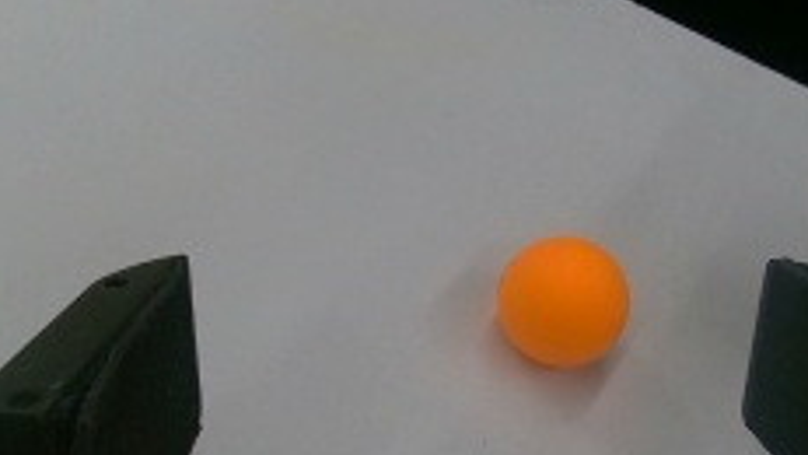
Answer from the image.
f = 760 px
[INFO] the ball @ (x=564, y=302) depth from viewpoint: 21.9 centimeters
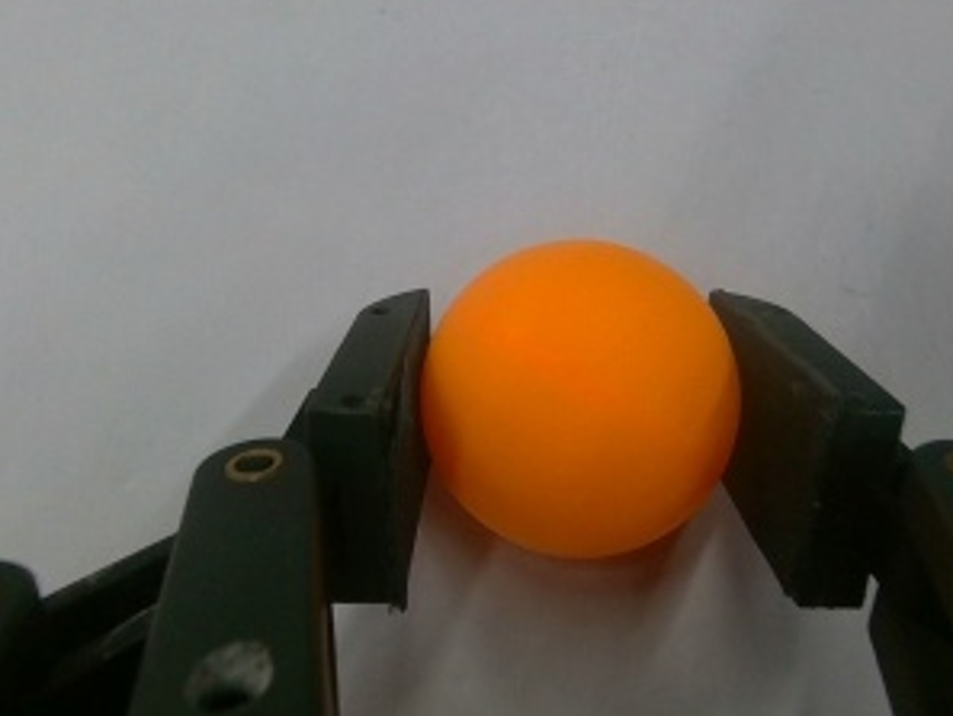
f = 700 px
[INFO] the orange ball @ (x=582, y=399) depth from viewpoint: 6.5 centimeters
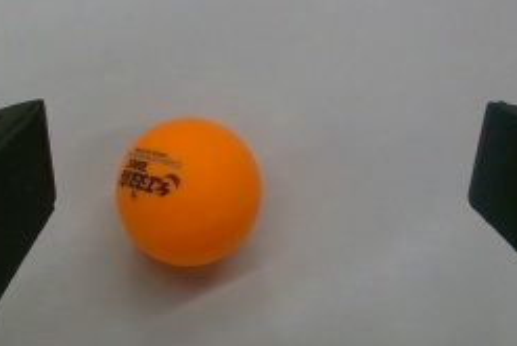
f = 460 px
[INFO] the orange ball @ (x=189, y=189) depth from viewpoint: 10.9 centimeters
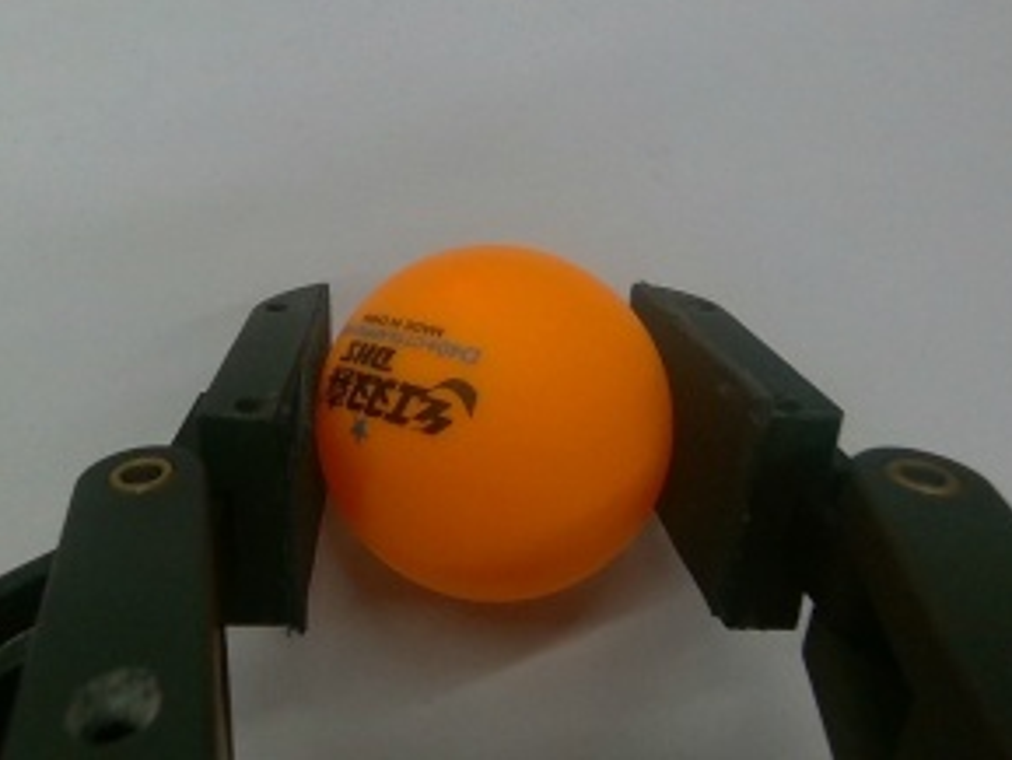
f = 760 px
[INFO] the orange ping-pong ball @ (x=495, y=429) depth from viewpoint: 6.3 centimeters
